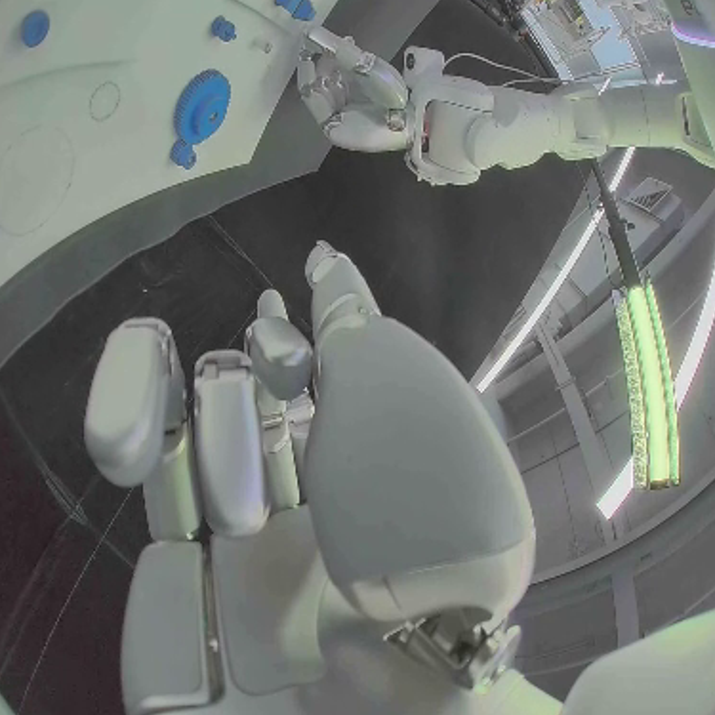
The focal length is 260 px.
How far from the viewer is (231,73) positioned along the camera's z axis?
0.561ft

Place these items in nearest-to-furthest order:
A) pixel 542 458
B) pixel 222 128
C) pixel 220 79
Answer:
pixel 220 79 → pixel 222 128 → pixel 542 458

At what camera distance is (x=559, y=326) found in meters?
2.30

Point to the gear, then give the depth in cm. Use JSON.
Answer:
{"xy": [201, 105], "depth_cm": 15.6}

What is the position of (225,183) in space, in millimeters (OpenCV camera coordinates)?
(-197, -210, 323)

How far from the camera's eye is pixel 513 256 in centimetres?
95.2

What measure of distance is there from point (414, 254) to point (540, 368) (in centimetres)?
211.1

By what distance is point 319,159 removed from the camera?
66.9cm

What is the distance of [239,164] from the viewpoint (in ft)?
1.05

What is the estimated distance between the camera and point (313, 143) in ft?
1.74

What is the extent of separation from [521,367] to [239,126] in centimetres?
287.4

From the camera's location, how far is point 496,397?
2577 mm

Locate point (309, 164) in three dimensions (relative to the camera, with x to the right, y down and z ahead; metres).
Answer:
(-0.128, -0.428, 0.628)

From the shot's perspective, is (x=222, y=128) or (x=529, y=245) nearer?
(x=222, y=128)

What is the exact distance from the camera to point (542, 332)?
2.15 metres

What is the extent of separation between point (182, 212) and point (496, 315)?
1172 millimetres

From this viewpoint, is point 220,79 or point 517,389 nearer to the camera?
point 220,79

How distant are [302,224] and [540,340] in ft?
7.90
